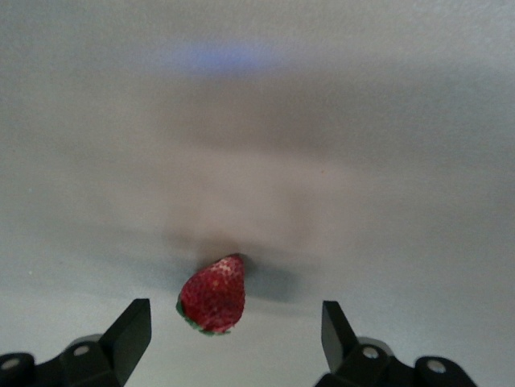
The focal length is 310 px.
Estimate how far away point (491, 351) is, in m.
0.19
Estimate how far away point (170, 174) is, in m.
0.14
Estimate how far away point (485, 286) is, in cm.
16.3
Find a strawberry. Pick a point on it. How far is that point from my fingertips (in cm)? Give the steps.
Where the fingertips would meet: at (239, 308), depth ≈ 16.4 cm
Strawberry: at (212, 297), depth ≈ 14.0 cm
Forward = object depth - fingertip depth = 14.0 - 16.4 = -2.4 cm
Right of the fingertips ≈ -1.1 cm
Down from the fingertips ≈ -1.3 cm
Distance = sqrt(forward^2 + right^2 + down^2) = sqrt((-2.4)^2 + (-1.1)^2 + (-1.3)^2) = 2.9 cm
